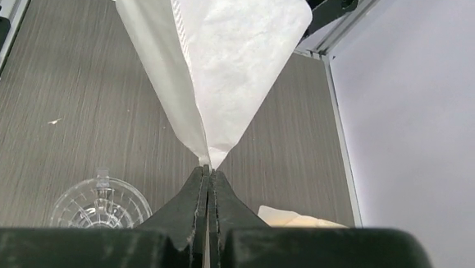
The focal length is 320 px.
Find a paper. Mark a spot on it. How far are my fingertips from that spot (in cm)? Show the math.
Where the fingertips would meet: at (207, 177), depth ≈ 14.9 cm
Paper: at (215, 24), depth ≈ 15.1 cm
Ahead = object depth − fingertip depth = 15.1 − 14.9 = 0.2 cm
Right of the fingertips ≈ 0.4 cm
Down from the fingertips ≈ -7.2 cm
Distance = √(ahead² + right² + down²) = √(0.2² + 0.4² + (-7.2)²) = 7.2 cm
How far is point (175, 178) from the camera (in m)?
0.569
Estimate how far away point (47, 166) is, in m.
0.503
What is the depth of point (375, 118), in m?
0.702
